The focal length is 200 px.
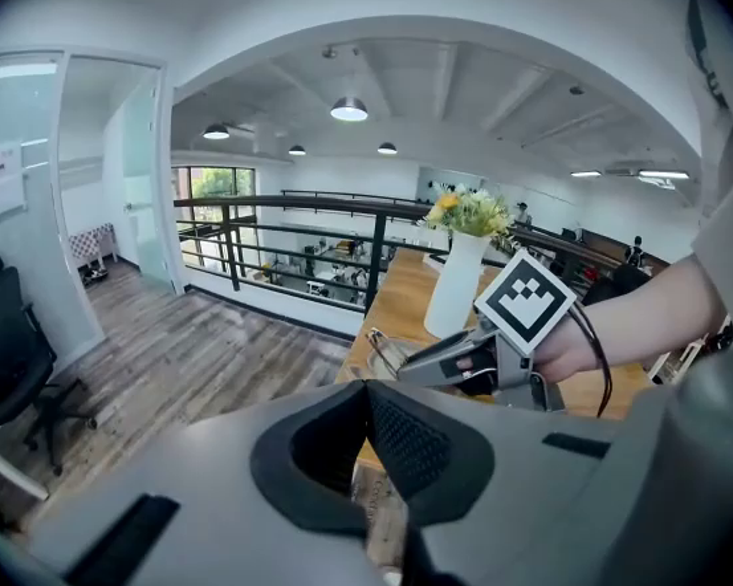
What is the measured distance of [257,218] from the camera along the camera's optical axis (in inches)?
259.15

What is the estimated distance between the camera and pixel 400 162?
6144 millimetres

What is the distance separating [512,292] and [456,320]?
274mm

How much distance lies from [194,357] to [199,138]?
4.913 meters

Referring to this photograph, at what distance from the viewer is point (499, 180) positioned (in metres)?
5.893

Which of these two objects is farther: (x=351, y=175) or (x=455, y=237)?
(x=351, y=175)

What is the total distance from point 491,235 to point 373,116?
6.846m

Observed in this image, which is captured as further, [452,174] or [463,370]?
[452,174]

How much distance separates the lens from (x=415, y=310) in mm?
557

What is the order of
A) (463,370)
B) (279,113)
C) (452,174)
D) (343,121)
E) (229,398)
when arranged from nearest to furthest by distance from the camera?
(463,370), (229,398), (279,113), (343,121), (452,174)

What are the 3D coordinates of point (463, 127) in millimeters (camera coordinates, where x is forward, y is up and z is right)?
(5072, 5386, 3217)

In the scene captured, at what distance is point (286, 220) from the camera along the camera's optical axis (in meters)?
7.636

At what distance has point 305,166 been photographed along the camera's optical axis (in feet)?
21.720

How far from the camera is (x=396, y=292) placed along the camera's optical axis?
640 mm

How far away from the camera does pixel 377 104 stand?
4103 mm

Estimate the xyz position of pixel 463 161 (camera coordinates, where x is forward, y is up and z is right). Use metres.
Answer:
(5.777, 4.524, 3.364)

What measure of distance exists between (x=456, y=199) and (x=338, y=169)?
766.8 cm
